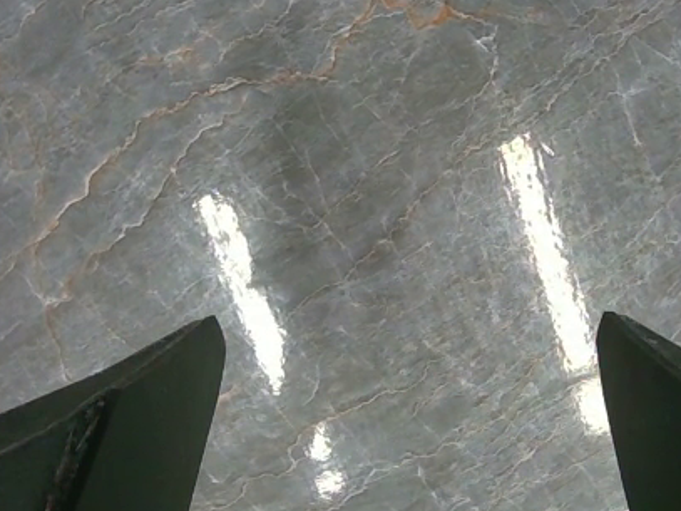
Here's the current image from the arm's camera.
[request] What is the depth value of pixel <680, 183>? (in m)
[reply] About 0.256 m.
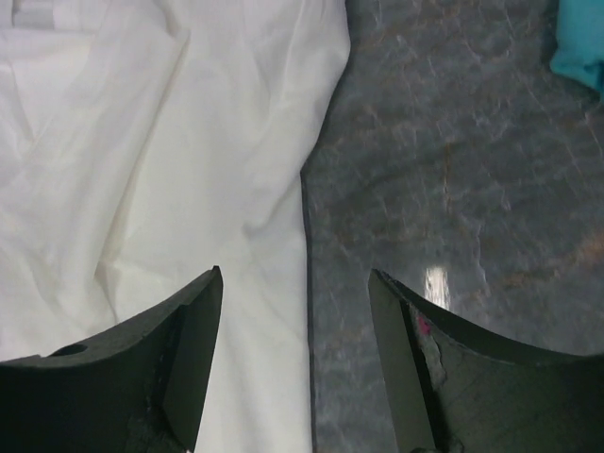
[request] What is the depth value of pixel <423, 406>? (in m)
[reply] About 0.087 m.
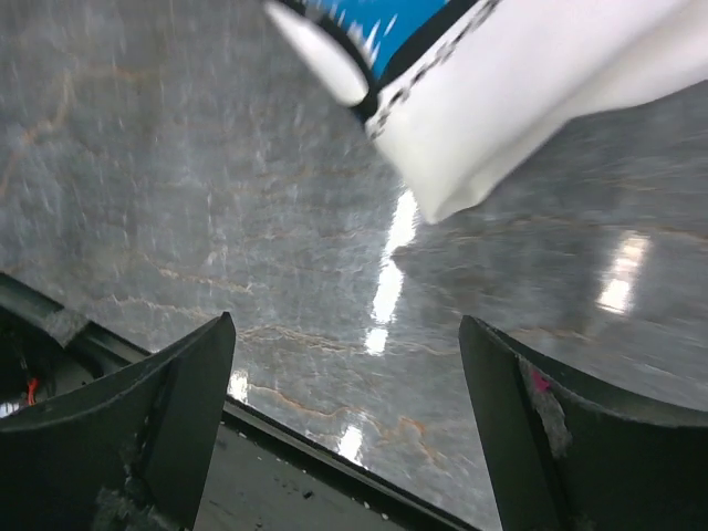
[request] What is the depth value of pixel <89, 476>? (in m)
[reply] About 0.067 m.
